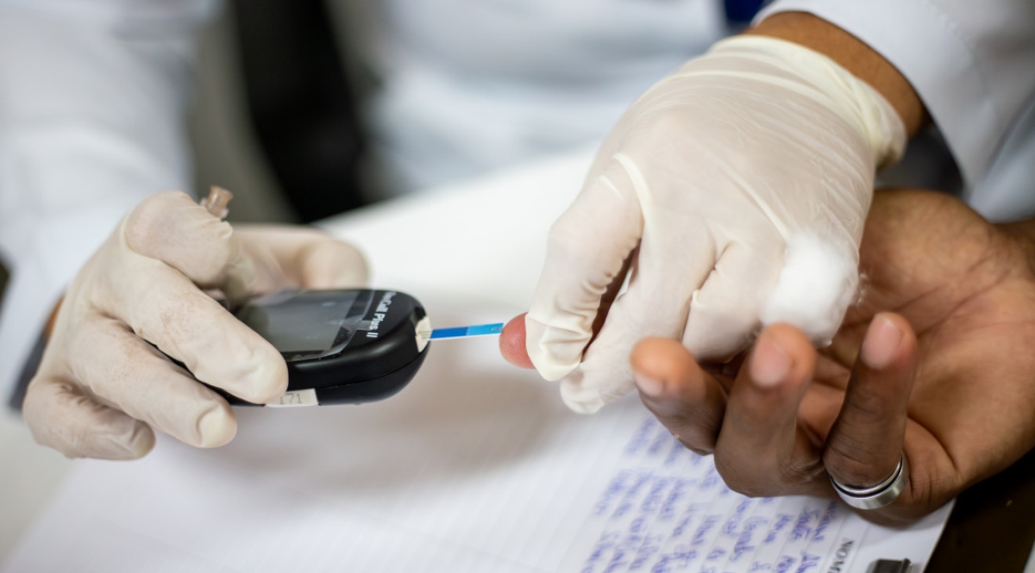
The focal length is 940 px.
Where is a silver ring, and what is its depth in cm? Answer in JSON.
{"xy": [876, 490], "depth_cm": 27.1}
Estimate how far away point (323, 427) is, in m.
0.350
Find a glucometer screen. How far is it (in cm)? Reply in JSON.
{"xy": [306, 320], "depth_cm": 31.9}
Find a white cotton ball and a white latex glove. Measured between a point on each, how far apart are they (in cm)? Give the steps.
White cotton ball: at (813, 287), depth: about 27.2 cm
White latex glove: at (715, 216), depth: about 27.7 cm
Difference in the image plane: about 3.4 cm
Depth difference = 27.7 - 27.2 = 0.5 cm
Total distance = sqrt(difference in the image plane^2 + depth difference^2) = sqrt(3.4^2 + 0.5^2) = 3.4 cm
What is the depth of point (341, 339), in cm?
30.4
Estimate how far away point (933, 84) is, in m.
0.361
